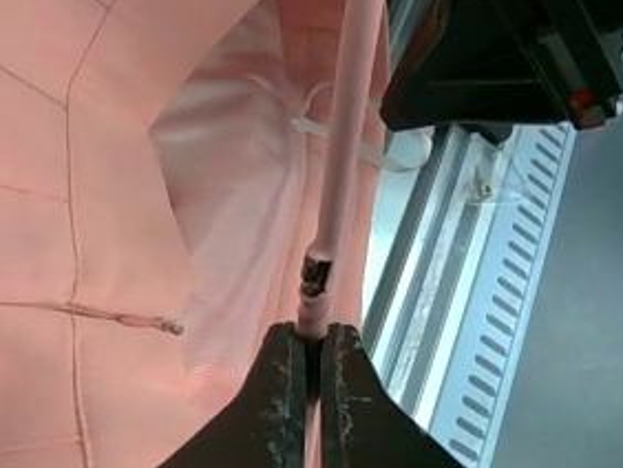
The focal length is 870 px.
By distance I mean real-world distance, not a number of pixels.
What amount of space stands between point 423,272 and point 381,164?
55 millimetres

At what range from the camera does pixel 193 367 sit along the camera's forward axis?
0.299 m

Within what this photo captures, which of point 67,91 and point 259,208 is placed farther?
point 259,208

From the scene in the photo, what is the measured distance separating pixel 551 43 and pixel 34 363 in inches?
7.45

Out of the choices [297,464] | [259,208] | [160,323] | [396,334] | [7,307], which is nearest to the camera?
[297,464]

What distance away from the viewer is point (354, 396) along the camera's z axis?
10.9 cm

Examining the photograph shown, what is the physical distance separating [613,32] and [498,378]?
0.640 feet

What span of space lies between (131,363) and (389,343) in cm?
15.6

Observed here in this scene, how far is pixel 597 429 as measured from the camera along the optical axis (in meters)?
0.449

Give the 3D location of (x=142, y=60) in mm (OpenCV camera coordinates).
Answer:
(-61, -62, 313)

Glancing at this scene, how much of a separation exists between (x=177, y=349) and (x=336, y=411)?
18.2cm

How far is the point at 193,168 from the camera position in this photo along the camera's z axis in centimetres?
32.4

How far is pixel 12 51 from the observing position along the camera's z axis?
27.5cm

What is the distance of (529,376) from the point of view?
431 millimetres

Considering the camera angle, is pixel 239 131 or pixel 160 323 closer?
pixel 160 323

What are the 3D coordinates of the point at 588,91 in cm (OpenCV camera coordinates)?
(9.5, -4.9, 29.4)

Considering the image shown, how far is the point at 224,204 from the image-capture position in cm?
32.2

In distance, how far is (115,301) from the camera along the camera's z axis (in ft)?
0.873

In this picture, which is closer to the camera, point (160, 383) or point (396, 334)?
point (160, 383)

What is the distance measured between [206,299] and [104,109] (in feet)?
0.248

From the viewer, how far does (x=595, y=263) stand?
0.481 meters

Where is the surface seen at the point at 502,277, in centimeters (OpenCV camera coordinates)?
(9.7, 2.2, 43.8)

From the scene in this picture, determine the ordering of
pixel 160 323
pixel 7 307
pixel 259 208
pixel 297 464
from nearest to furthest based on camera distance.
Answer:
pixel 297 464 < pixel 7 307 < pixel 160 323 < pixel 259 208
